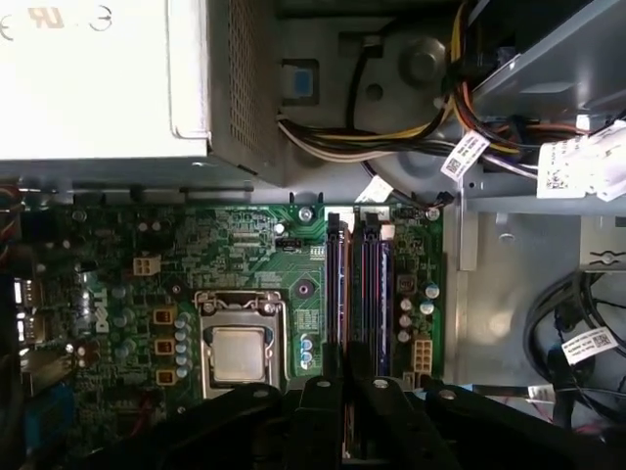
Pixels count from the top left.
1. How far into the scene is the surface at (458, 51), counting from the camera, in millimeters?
184 millimeters
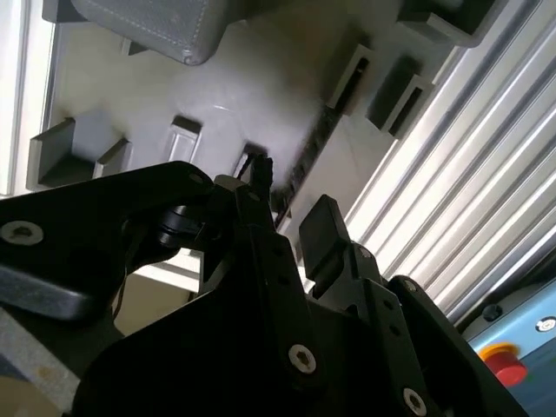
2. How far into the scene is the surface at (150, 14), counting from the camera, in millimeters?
68 millimeters
